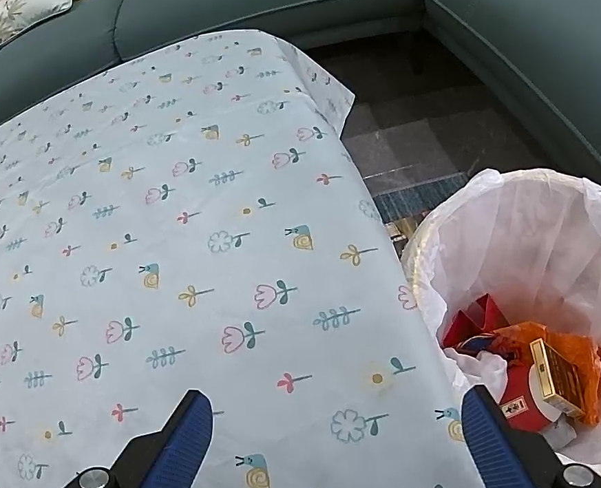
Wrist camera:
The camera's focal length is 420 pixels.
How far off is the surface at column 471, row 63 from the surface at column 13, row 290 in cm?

87.7

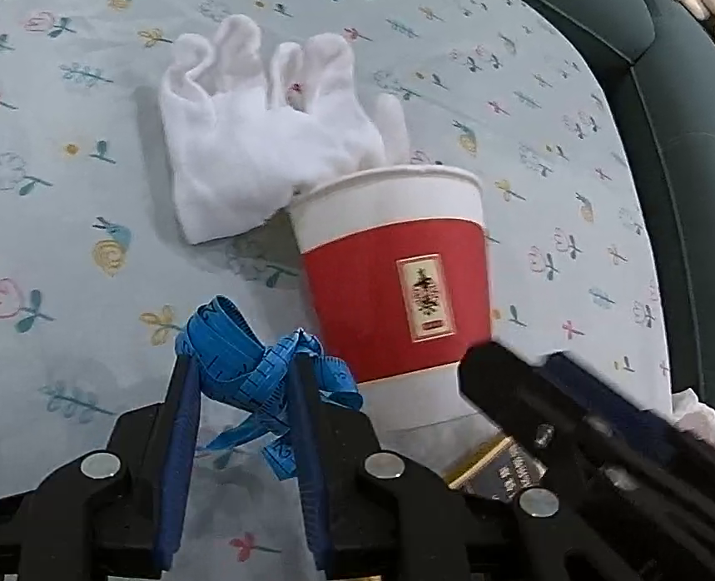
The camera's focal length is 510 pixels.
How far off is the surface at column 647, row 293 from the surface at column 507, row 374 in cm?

23.4

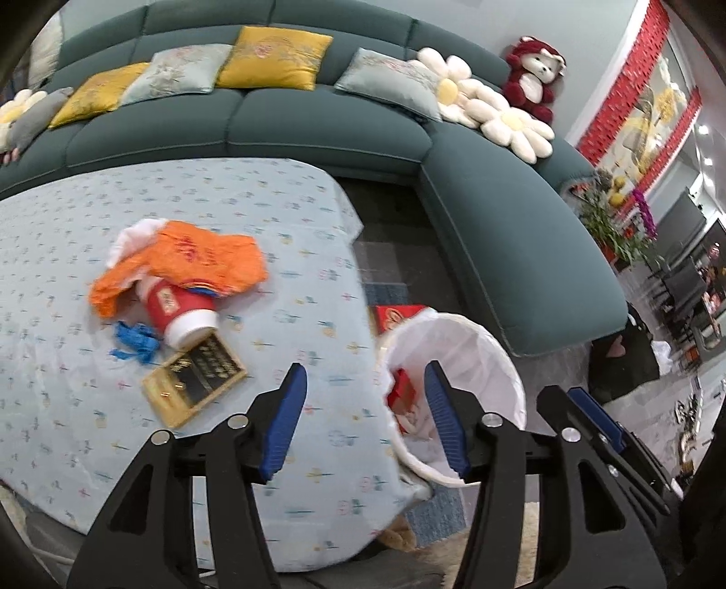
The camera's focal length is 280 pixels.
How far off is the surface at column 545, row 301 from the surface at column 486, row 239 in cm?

21.2

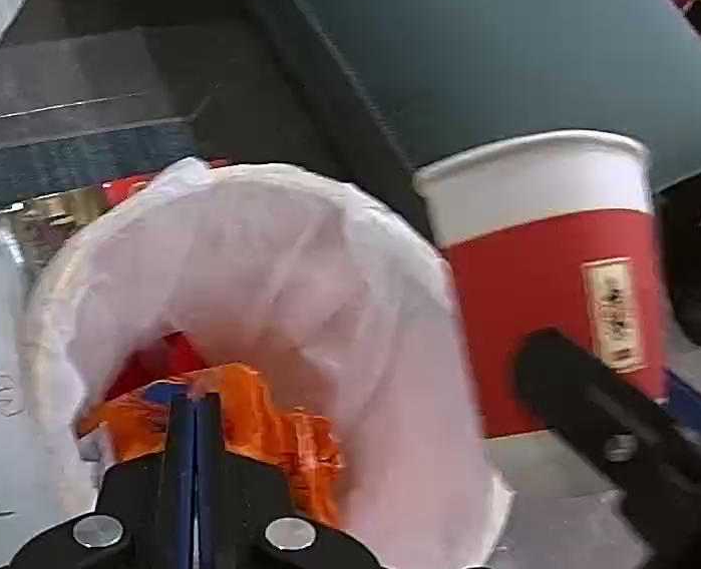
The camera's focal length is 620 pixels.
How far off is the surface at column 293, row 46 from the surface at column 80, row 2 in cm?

44.9

